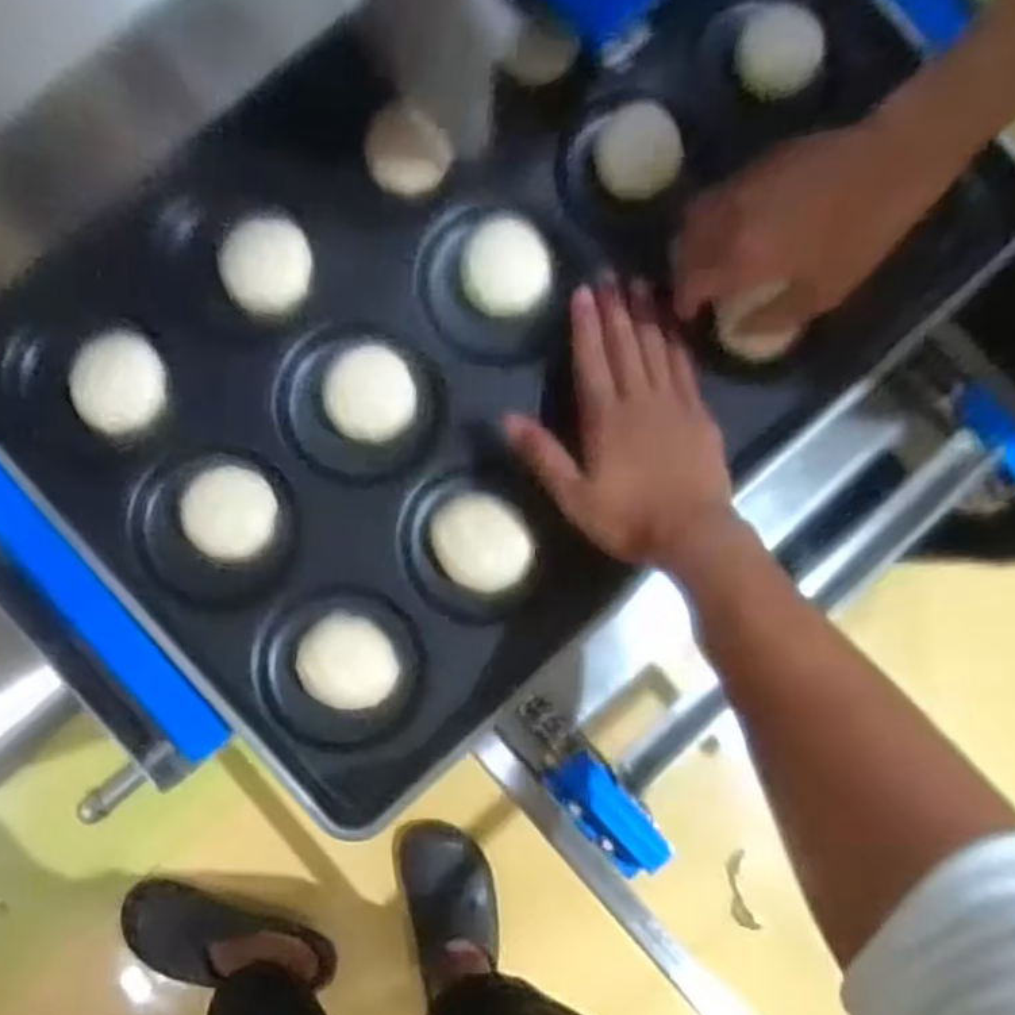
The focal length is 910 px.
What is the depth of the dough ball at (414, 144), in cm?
56.2
